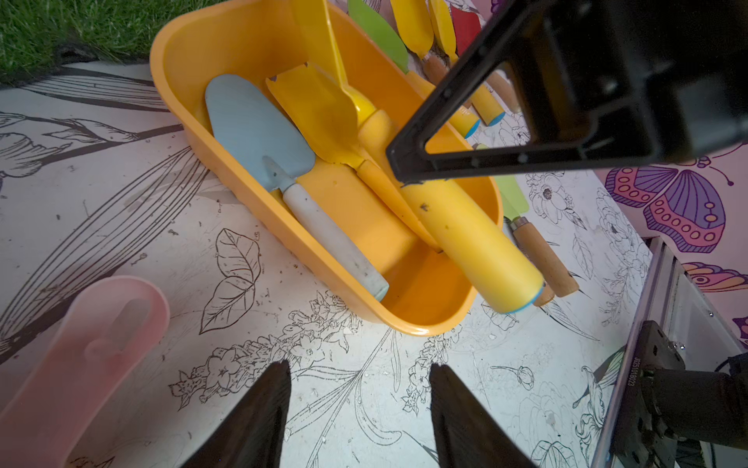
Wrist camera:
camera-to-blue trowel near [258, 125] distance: 19.5 centimeters
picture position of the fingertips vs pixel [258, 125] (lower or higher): lower
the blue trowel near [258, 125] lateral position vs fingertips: left 7.7 centimeters
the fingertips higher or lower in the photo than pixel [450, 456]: higher
